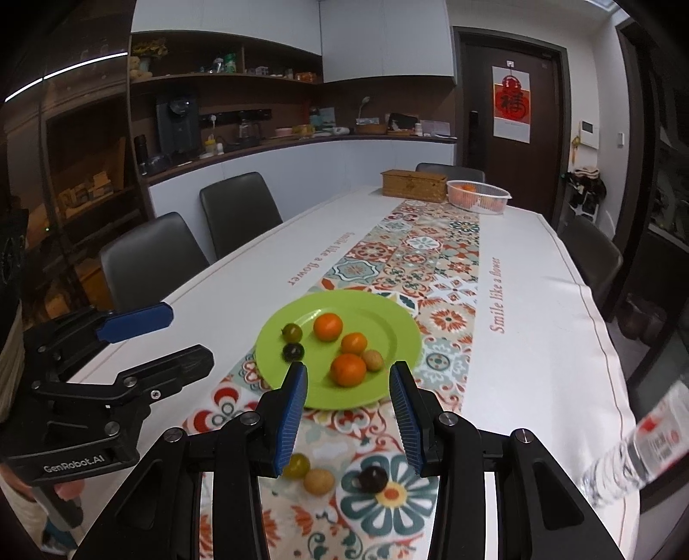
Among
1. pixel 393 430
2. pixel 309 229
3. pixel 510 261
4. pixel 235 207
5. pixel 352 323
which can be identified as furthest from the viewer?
pixel 235 207

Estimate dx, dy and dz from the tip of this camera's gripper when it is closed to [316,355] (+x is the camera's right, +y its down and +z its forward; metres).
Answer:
(-0.043, 0.040, 0.212)

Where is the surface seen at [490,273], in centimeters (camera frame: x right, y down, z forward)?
(29.7, -4.8, 49.8)

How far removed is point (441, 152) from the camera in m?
1.620

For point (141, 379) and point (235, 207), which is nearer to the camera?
point (141, 379)

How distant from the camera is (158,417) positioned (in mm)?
253

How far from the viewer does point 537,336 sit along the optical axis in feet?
1.120

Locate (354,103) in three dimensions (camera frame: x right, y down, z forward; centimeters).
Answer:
(4.7, -166.1, 184.2)

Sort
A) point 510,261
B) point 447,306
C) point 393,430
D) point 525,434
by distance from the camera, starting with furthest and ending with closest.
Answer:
point 510,261
point 447,306
point 393,430
point 525,434

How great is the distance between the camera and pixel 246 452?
6.1cm

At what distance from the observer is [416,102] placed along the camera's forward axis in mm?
1654

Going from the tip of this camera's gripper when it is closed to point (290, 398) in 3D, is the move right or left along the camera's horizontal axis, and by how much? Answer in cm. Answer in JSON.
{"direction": "left", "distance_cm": 2.2}

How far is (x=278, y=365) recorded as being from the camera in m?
0.317

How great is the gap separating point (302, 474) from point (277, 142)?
5.365ft

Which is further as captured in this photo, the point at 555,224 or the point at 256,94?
the point at 555,224

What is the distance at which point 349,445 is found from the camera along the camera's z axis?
0.240 m

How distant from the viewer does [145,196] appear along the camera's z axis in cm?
76.2

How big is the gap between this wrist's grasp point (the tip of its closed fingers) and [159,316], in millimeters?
134

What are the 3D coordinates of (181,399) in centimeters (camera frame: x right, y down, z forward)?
(-22.2, 13.6, 28.2)

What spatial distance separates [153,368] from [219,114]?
1.779m

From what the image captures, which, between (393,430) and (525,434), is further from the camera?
(393,430)

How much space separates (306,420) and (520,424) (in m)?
0.245

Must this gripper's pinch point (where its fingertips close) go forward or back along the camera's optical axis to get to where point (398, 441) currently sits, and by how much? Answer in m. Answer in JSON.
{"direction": "forward", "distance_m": 0.111}

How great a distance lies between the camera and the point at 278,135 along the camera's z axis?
5.179ft

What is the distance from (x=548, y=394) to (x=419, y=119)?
7.063 ft

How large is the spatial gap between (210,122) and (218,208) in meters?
0.776

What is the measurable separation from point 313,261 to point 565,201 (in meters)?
2.143
